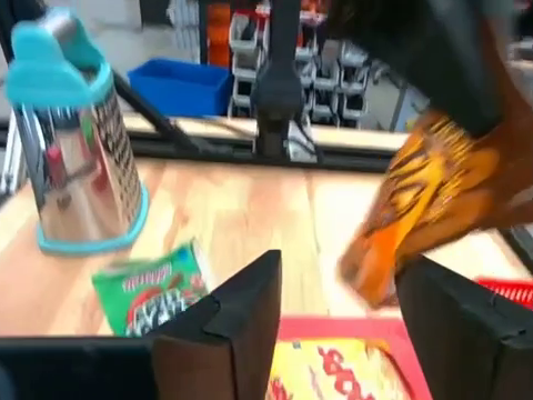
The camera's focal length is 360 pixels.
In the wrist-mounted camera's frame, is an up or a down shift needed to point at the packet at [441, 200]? up
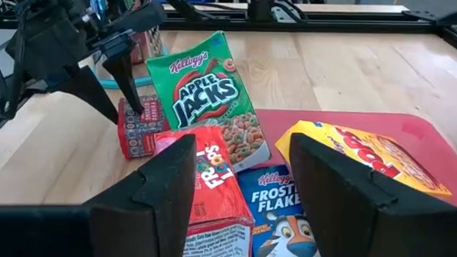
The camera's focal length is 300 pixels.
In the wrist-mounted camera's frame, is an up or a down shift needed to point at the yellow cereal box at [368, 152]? down
